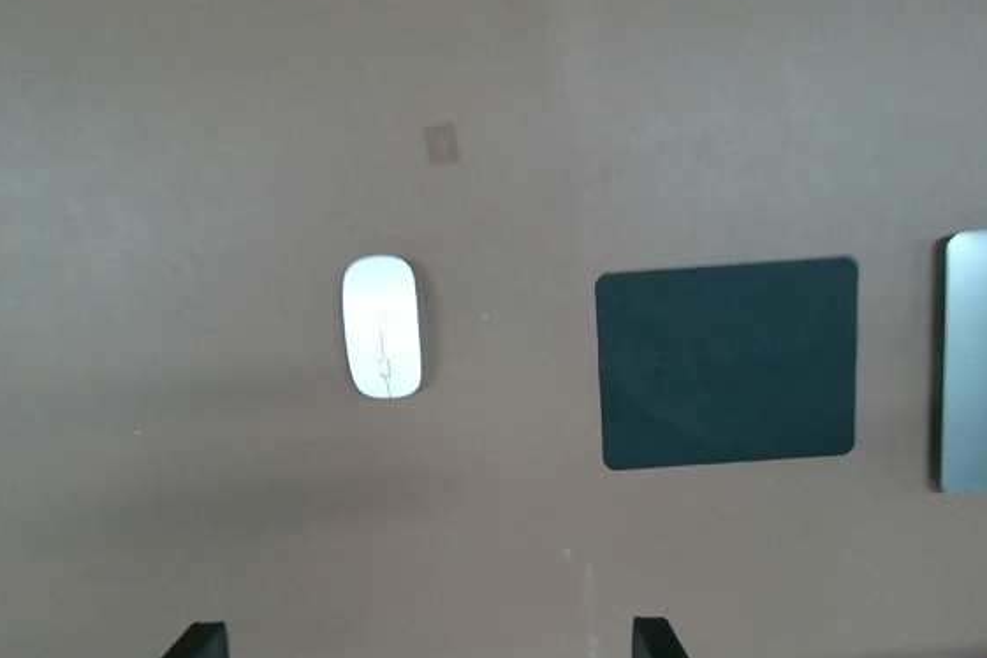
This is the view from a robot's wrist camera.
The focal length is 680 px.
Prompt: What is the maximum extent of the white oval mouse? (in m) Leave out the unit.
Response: 0.115

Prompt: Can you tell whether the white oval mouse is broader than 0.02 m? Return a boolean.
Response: true

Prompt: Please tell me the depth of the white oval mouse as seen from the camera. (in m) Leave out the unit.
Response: 0.539

